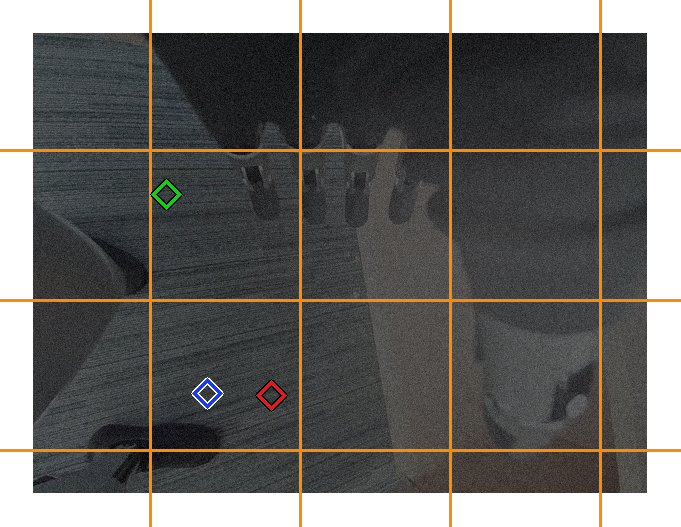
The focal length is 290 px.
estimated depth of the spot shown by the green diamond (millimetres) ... 524
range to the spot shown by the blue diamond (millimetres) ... 527
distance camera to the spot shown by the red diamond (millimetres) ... 571
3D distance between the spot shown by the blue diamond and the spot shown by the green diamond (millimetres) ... 365
